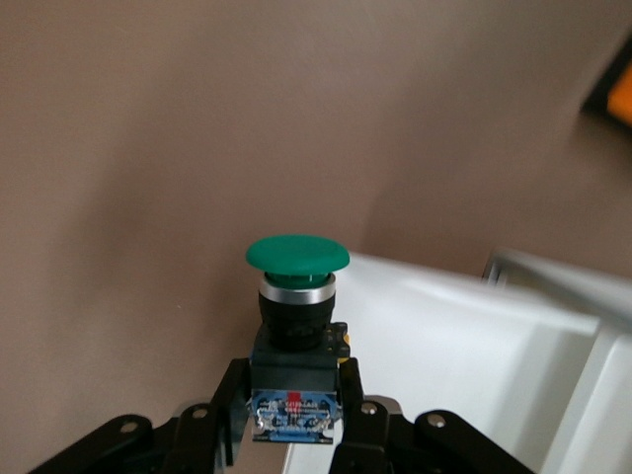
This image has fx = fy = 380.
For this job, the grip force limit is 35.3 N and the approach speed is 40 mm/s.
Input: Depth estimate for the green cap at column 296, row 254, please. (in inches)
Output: Its depth is about 5.5 inches.
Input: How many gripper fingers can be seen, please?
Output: Two gripper fingers can be seen.
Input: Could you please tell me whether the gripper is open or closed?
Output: Closed on an object
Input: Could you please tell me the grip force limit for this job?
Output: 35.3 N
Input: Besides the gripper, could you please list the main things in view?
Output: Green push button, white tray-like object, orange-and-black object
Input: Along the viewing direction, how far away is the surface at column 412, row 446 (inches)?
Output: Depth: 4.1 inches.
